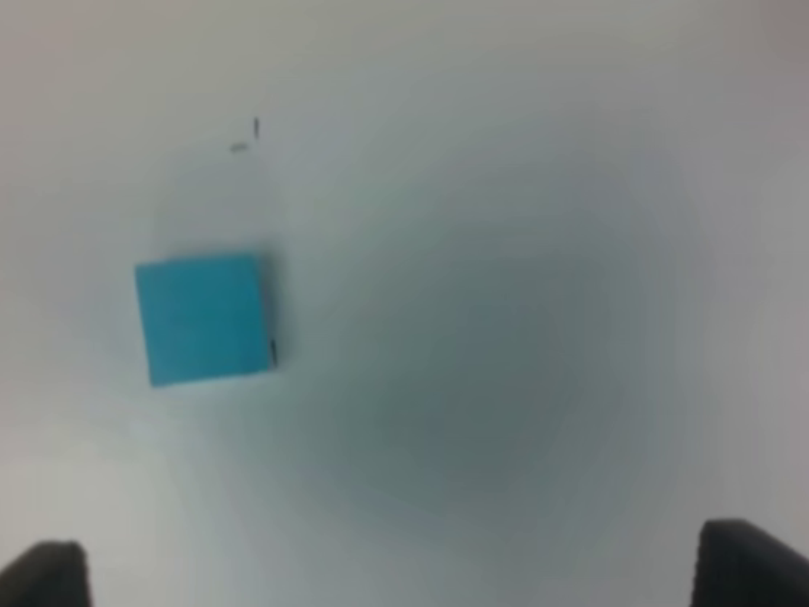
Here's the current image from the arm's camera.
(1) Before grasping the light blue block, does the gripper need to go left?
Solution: yep
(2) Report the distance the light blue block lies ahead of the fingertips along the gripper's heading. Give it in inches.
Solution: 7.5
